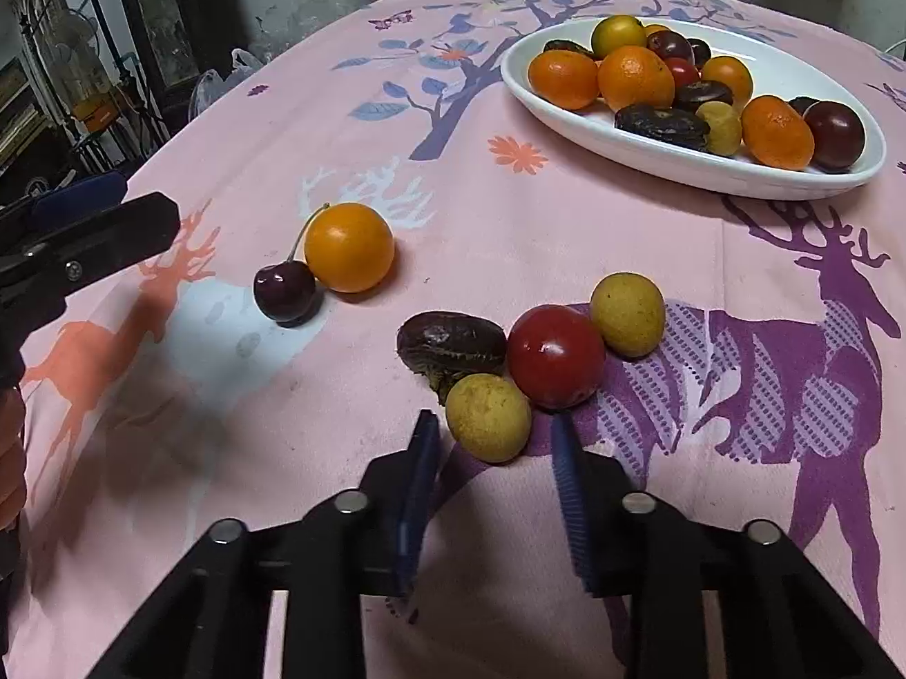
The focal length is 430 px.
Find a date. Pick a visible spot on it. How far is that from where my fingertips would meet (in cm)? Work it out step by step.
Where the fingertips would meet: pixel (500, 432), depth: about 12.9 cm
Date: pixel (450, 344), depth: about 12.3 cm
Forward = object depth - fingertip depth = 12.3 - 12.9 = -0.6 cm
Right of the fingertips: about -1.4 cm
Down from the fingertips: about -2.8 cm
Total distance = sqrt(forward^2 + right^2 + down^2) = sqrt((-0.6)^2 + (-1.4)^2 + (-2.8)^2) = 3.2 cm
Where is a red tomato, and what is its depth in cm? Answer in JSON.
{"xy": [555, 355], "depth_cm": 11.9}
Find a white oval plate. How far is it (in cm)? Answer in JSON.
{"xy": [693, 170], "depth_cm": 15.6}
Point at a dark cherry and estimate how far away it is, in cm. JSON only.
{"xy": [286, 291], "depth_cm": 15.7}
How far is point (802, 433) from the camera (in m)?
0.111
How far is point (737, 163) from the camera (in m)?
0.142
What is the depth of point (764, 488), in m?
0.104
